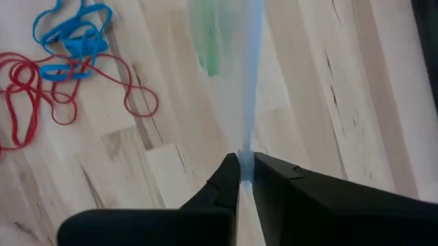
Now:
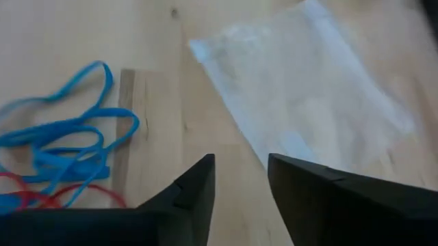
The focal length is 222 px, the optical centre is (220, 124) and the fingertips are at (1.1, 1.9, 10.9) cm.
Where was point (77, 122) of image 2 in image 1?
[77, 19]
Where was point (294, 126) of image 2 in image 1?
out of view
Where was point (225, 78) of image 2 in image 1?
out of view
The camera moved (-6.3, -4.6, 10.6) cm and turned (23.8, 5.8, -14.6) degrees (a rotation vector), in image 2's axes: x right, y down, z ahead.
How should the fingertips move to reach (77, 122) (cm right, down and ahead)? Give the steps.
In image 1: (77, 19)
Lens distortion: small
Corrected for the turn = (77, 19) rotated by (-23.8, -5.8, 14.6) degrees = (83, 82)
Parallax in y = 82 − 122 = -40 px
Pixels from centre = 82 − 124 = -42 px
Depth = (focal length × move down − pixels from centre × move ahead) ÷ parallax = (222 × (-4.6) − (-42) × 10.6) ÷ (-40) = (-1021.2 − (-445.2)) ÷ (-40) = -576 ÷ (-40) = 14.4 cm
Right of the camera = (x − centre x) × depth ÷ focal length = (77 − 220) × 14.4 ÷ 222 = -9.3 cm
Down from the camera = (y − centre y) × depth ÷ focal length = (122 − 124) × 14.4 ÷ 222 = -0.1 cm
Offset = (right, down, depth) − fingertips = (-9.3, -0.1, 14.4) − (1.1, 1.9, 10.9) = (-10.4, -2.0, 3.5) cm
Between the fingers? no
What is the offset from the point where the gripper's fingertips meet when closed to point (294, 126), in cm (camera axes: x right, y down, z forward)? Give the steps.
In image 1: out of view, so can't triangulate
Depth by eye ≈ 18.4 cm
Right of the camera = (x − centre x) × depth ÷ focal length = (294 − 220) × 18.4 ÷ 222 = 6.1 cm
Down from the camera = (y − centre y) × depth ÷ focal length = (126 − 124) × 18.4 ÷ 222 = 0.2 cm
Offset = (right, down, depth) − fingertips = (6.1, 0.2, 18.4) − (1.1, 1.9, 10.9) = (5.0, -1.7, 7.5) cm
Between the fingers? no
